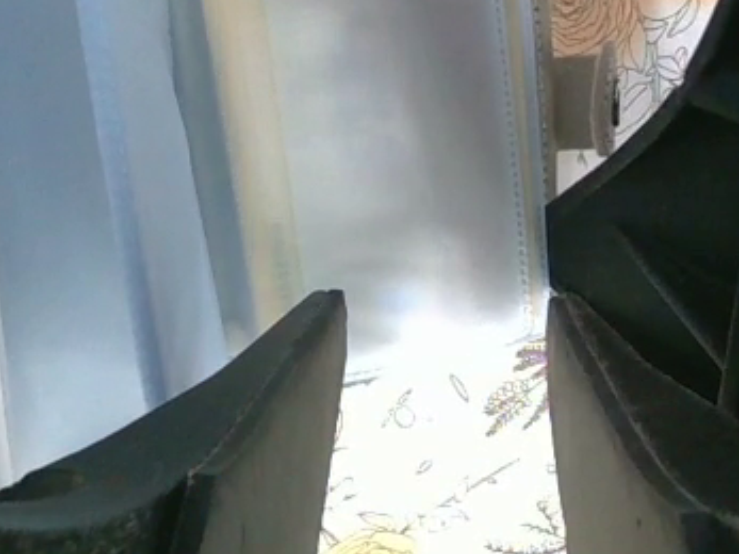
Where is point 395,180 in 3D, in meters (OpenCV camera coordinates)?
(0.005, -0.019, 0.181)

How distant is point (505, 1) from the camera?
0.18 m

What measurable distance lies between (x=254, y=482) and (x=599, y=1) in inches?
6.32

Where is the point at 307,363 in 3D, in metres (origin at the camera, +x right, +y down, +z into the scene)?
(-0.007, 0.010, 0.116)

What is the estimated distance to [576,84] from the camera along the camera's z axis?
0.662 feet

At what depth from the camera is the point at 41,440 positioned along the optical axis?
16.6 centimetres

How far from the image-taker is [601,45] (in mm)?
210

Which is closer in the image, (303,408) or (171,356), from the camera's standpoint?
(303,408)

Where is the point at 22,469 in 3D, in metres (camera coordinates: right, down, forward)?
(-0.058, 0.032, 0.165)

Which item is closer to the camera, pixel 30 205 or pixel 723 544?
pixel 723 544

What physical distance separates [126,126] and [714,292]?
0.307ft

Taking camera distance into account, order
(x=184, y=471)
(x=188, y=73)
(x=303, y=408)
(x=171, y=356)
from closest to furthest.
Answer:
1. (x=184, y=471)
2. (x=303, y=408)
3. (x=171, y=356)
4. (x=188, y=73)

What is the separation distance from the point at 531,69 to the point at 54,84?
0.09 m

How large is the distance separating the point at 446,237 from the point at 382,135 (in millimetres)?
25

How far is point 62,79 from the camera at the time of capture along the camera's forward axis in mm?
159

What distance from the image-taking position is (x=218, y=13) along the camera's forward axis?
0.540 ft

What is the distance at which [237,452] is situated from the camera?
85 millimetres

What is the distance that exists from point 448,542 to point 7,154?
12.9 cm

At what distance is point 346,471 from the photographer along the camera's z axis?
20.3 centimetres

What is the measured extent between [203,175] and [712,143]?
8.9cm

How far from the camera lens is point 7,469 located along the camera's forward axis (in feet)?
0.54

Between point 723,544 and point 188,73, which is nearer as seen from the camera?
point 723,544

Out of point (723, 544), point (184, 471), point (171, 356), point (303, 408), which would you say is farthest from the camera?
point (171, 356)
